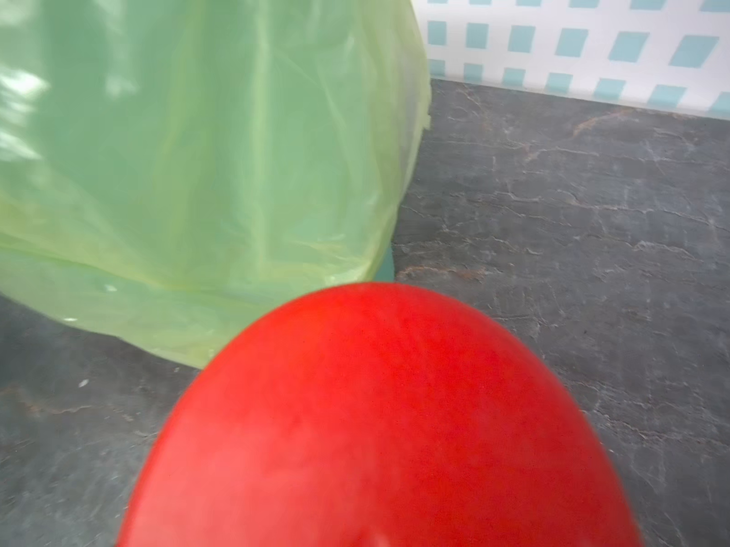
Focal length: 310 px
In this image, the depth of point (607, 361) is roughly 23.9 cm.
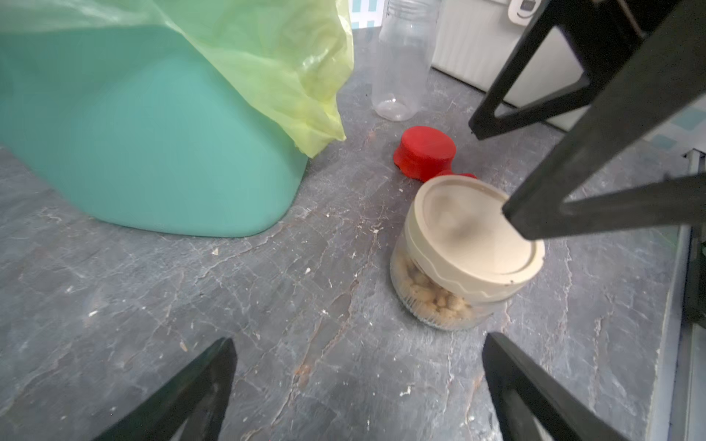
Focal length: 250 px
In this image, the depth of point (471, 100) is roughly 44.6 cm.
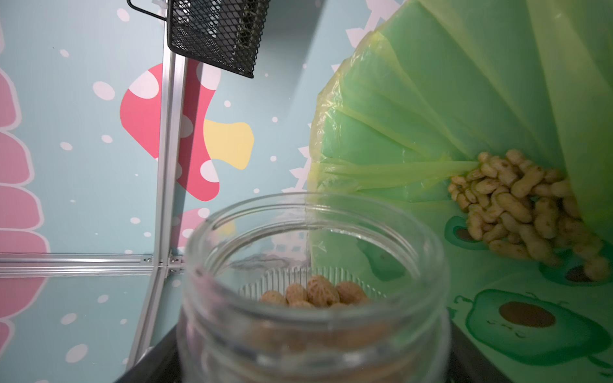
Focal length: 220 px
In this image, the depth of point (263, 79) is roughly 40.6 cm.
